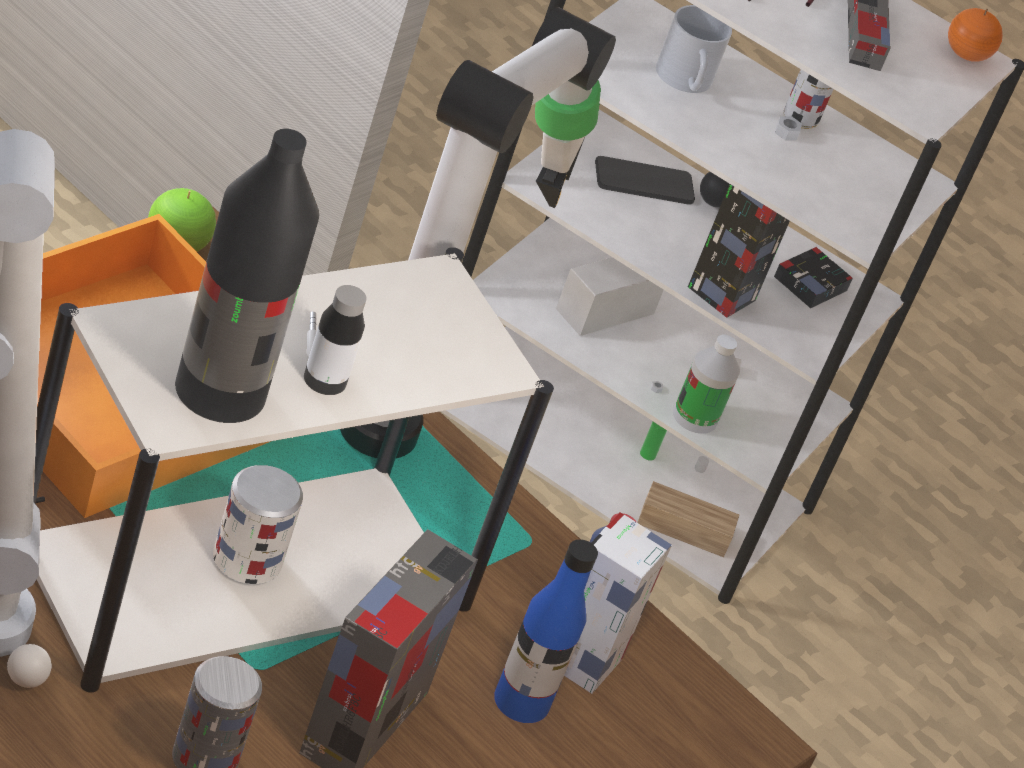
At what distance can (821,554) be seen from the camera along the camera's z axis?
4515 mm

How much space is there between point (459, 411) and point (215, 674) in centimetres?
172.0

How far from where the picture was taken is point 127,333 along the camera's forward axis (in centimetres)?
283.6

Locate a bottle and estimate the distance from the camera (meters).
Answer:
(547,639), 2.971 meters

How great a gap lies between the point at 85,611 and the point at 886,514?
1.921m

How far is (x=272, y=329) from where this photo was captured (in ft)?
8.907

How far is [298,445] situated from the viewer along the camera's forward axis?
3.264m

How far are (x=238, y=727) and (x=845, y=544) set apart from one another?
6.177 ft

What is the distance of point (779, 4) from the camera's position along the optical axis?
3.955m

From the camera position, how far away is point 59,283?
331.9 cm

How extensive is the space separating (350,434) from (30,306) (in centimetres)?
68.9

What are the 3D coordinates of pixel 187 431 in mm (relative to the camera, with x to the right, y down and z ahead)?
(-303, 44, 2761)

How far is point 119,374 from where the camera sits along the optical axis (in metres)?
2.792

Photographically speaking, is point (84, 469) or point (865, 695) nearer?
point (84, 469)

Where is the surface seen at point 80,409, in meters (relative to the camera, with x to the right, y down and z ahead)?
(-0.468, 0.028, 3.210)

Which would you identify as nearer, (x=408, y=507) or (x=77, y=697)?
(x=77, y=697)

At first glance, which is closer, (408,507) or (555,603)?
(555,603)

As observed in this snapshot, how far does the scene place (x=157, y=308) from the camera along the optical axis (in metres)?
2.873
